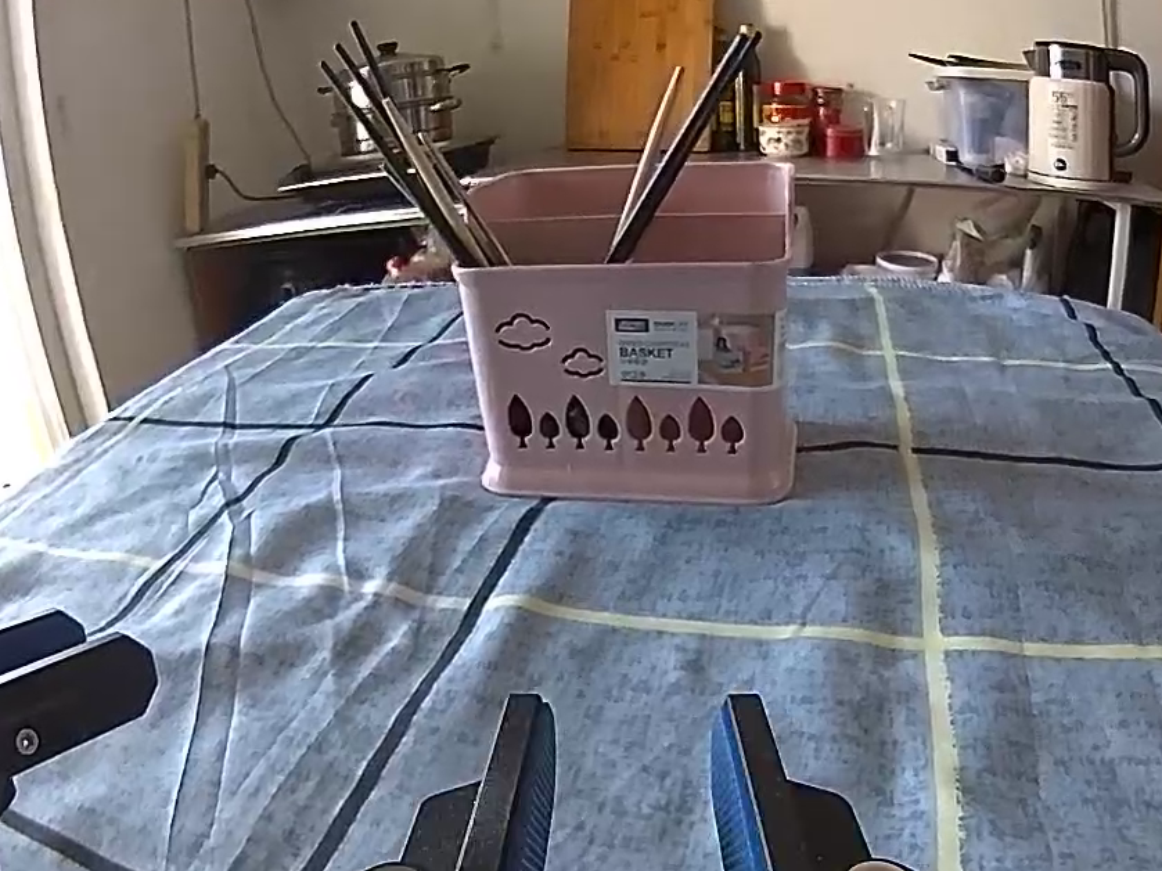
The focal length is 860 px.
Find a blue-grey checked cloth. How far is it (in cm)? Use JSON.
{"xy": [1089, 669], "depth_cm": 25.8}
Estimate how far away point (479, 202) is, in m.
0.39
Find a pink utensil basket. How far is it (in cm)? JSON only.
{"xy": [643, 375], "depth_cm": 36.7}
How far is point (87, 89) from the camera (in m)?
1.20
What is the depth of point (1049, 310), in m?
0.60
